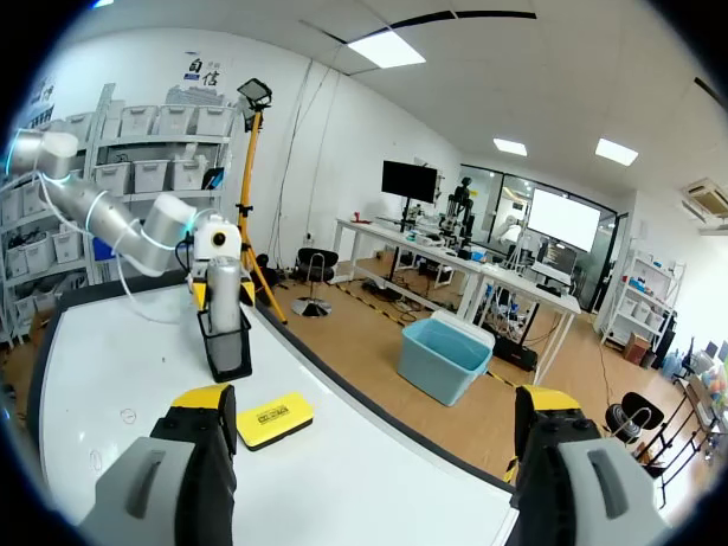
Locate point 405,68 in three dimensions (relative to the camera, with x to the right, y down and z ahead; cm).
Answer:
(45.1, -243.6, 218.8)

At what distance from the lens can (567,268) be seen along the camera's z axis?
1.551m

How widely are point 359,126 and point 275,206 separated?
1.616 m

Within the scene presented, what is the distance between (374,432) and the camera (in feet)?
1.003

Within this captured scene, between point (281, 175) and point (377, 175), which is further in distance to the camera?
point (377, 175)

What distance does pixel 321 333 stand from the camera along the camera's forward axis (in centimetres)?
186.6

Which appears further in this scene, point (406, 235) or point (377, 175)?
point (377, 175)

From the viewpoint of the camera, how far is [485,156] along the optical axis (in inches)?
191.09

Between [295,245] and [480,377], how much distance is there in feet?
7.984

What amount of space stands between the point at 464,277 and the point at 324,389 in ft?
12.705

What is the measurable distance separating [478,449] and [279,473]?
1.268m

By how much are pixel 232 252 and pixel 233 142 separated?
7.426 ft

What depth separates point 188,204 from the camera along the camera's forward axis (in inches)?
70.47

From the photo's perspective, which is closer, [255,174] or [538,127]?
[255,174]

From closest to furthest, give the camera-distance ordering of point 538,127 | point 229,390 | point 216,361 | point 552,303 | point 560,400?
point 560,400, point 229,390, point 216,361, point 552,303, point 538,127

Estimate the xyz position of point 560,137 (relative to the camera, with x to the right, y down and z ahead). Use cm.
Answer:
(285.5, -204.6, 241.1)

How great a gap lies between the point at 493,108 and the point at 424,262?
2636 millimetres

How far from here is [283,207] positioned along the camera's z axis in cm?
266.2

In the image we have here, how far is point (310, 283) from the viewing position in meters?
2.692

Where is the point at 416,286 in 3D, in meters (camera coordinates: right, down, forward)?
(0.685, 0.170, 3.238)

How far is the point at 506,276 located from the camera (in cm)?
160.9

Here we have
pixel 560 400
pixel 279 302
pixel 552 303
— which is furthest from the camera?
pixel 279 302

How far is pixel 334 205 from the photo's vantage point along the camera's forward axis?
3.186 meters
